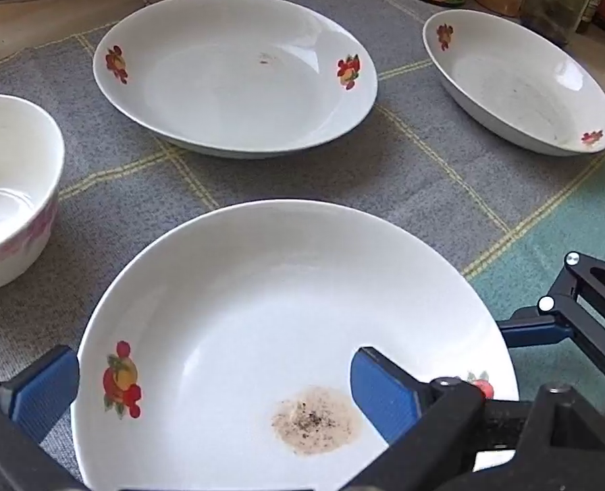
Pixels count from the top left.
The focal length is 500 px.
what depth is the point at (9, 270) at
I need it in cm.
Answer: 19.5
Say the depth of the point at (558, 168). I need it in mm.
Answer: 355
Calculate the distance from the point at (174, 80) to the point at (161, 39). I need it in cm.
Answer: 4.1
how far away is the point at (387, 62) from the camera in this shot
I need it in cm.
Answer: 39.0
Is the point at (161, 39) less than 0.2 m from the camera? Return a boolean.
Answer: False
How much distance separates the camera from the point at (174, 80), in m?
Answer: 0.321
